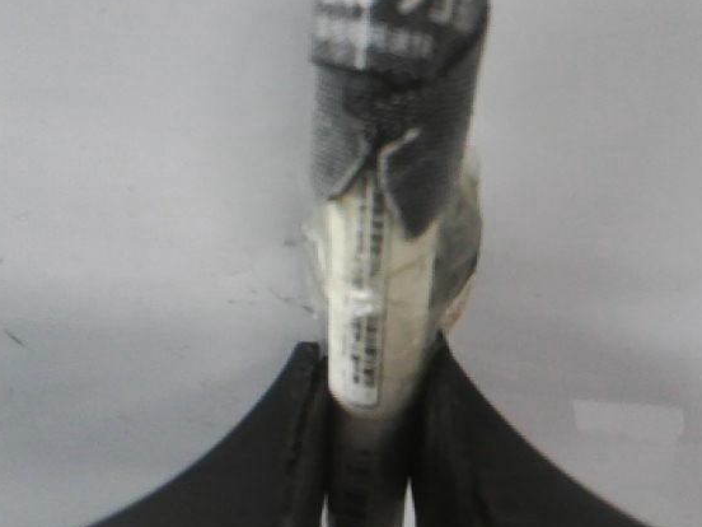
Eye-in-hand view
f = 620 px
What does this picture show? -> It shows a blurry close-up of an upright object with a cream-coloured middle, a dark mesh-like upper part and a strip of dark print, with dark gripper fingers at the bottom of the view.
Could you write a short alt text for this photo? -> Blurry close-up of a pale, dark-topped object with printed markings, held by dark gripper fingers.
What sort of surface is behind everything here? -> A pale grey, slightly marked surface
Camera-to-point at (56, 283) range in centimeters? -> 11.9 centimetres
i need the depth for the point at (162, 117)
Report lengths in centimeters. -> 10.3 centimetres
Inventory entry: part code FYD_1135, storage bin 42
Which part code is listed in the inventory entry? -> The part code listed is FYD_1135.
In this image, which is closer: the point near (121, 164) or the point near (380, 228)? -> the point near (380, 228)
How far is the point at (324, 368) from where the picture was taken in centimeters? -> 11.0 centimetres
